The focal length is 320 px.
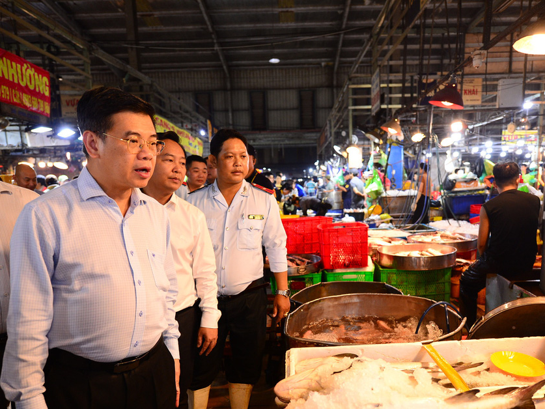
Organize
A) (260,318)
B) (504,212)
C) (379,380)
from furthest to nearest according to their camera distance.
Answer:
1. (504,212)
2. (260,318)
3. (379,380)

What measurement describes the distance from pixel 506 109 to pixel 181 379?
37.1ft

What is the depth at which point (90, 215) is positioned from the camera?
5.04ft

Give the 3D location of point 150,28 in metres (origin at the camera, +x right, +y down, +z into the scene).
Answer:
(-4.52, -6.62, 12.70)

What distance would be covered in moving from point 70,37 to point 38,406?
24.6ft

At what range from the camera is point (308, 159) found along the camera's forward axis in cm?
2722

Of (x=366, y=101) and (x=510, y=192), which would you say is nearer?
(x=510, y=192)

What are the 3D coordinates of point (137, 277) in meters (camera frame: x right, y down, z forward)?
(-0.61, 0.34, 1.55)

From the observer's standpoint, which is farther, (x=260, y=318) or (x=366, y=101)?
(x=366, y=101)

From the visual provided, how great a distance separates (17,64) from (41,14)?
4.48ft

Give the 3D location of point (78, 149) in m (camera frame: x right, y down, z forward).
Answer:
(-9.01, -2.58, 16.13)

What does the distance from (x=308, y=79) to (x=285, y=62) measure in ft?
9.21

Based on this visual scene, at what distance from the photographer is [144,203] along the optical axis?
1.77m

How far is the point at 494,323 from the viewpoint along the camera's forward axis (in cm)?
204

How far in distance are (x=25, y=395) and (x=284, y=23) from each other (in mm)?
13498

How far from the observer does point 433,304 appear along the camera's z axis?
224 centimetres

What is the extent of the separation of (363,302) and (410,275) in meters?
1.44

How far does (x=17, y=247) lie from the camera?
1408 millimetres

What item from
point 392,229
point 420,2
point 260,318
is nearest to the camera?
point 260,318

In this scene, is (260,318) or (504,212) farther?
(504,212)

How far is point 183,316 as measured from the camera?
7.94ft

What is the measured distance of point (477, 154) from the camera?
27224 millimetres

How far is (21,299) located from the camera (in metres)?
1.36
